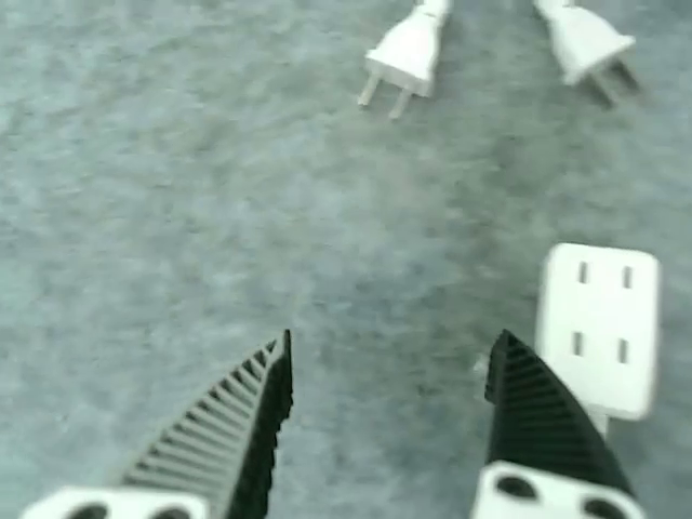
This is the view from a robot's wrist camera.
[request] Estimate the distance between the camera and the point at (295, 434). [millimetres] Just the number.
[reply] 161
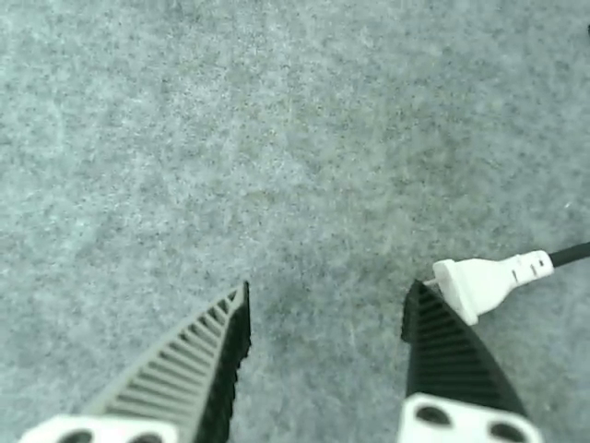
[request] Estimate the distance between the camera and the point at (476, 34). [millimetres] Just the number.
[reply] 186
